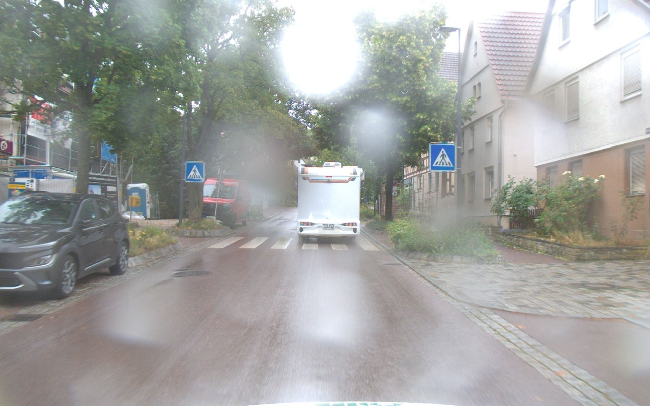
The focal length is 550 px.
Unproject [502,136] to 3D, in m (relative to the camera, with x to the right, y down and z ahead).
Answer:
(7.77, -2.73, 24.70)

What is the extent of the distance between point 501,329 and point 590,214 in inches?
482

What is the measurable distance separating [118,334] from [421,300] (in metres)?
4.57

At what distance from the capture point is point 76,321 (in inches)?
270

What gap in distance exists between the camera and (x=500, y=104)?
25064 mm

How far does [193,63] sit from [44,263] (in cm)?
704

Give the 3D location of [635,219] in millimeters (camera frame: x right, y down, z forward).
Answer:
(8506, 514, 15226)

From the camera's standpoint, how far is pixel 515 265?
13.3 meters

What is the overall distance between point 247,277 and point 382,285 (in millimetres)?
2727

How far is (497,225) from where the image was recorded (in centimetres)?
2453

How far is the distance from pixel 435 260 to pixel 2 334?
10310 mm

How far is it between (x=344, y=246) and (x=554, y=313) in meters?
10.7

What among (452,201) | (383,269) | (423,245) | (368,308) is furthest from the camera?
(452,201)

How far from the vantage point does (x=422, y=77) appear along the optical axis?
79.4 feet

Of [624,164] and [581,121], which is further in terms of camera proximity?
[581,121]

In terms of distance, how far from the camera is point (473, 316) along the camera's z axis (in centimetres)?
762

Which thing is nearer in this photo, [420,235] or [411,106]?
[420,235]

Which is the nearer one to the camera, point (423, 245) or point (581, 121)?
point (423, 245)

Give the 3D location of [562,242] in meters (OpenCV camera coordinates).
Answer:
(6.48, 1.13, 15.23)

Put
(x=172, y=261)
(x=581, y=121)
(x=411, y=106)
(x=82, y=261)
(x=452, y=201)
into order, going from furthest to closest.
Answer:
1. (x=452, y=201)
2. (x=411, y=106)
3. (x=581, y=121)
4. (x=172, y=261)
5. (x=82, y=261)

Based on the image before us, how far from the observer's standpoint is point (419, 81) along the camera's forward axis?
79.5ft

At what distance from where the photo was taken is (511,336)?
6492 millimetres

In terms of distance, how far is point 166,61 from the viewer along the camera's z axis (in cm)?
1159
